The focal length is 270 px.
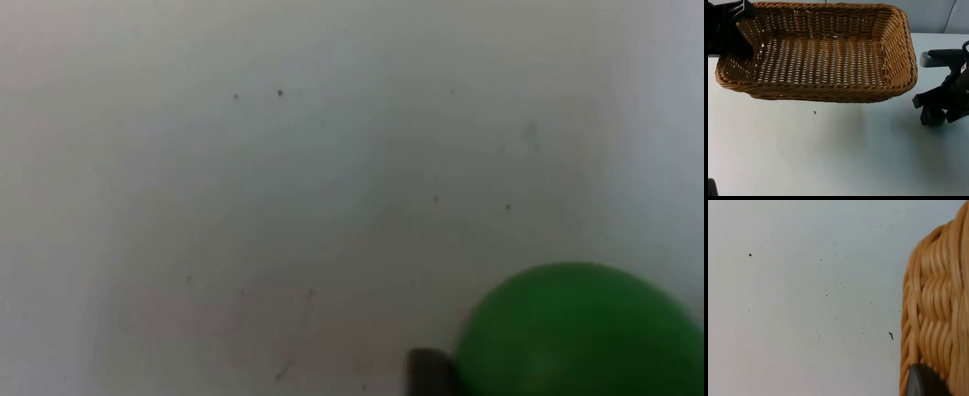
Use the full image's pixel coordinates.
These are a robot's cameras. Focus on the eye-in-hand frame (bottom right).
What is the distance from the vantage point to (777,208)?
0.28 m

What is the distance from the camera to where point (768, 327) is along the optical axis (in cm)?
25.2

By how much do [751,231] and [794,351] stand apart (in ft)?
0.40

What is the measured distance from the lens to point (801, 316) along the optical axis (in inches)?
10.02

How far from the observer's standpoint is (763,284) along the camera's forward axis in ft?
0.84

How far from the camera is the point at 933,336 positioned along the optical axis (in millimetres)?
97

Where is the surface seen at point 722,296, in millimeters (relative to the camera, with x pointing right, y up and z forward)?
(-103, 1, 240)

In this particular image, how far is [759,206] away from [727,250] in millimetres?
56

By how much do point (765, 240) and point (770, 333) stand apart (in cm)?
9.1

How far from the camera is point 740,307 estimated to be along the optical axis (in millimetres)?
245

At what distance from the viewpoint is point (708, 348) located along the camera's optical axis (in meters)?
0.23

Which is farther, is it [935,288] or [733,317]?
[733,317]

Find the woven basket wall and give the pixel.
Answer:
(943,304)

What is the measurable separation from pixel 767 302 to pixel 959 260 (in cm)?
20.0

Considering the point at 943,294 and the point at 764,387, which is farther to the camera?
the point at 764,387

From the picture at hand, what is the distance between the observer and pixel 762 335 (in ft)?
0.82

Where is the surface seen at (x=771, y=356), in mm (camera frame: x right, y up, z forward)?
(-62, -55, 248)
